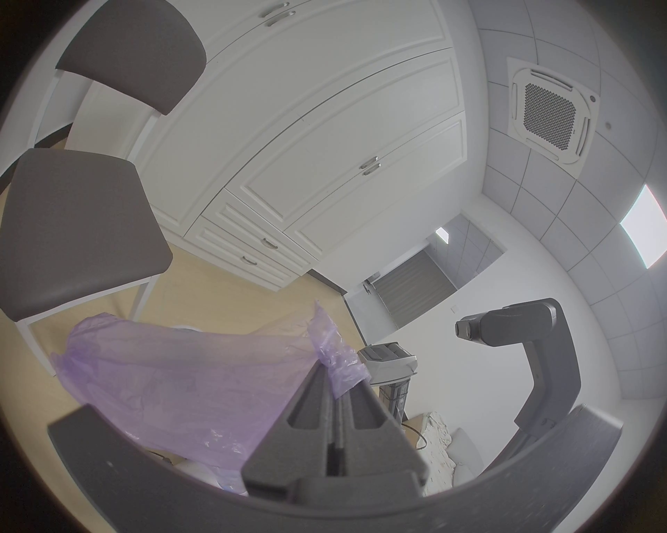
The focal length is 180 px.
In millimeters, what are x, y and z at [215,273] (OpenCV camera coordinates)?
(-696, 35, 953)

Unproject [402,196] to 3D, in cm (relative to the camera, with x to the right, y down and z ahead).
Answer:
(46.1, -46.9, 110.0)

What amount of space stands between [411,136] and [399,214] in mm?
1287

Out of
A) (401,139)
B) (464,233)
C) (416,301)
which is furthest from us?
(416,301)

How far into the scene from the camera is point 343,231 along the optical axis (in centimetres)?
116.6

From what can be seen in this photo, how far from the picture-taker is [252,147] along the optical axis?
23.82 inches

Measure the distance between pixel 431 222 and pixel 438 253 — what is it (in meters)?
4.039

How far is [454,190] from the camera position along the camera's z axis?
203.0cm

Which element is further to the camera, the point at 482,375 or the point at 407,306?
the point at 407,306

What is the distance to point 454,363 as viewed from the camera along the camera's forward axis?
172.2cm

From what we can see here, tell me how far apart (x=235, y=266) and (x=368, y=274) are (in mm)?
2094

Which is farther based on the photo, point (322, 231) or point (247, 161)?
point (322, 231)

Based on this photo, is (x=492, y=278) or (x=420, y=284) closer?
(x=492, y=278)

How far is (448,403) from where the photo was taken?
5.089 ft

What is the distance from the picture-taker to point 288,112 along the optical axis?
55.2 centimetres

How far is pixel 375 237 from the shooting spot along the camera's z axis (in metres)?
2.198

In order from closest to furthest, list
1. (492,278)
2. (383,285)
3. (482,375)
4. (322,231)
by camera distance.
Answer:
1. (322,231)
2. (482,375)
3. (492,278)
4. (383,285)

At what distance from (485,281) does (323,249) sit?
2092 mm

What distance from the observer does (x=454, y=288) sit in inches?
220.27

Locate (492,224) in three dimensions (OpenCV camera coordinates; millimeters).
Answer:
(2338, -628, 2068)

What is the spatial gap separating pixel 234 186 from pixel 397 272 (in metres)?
7.033

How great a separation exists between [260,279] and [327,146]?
36.91 inches

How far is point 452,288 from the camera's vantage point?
5.722 metres
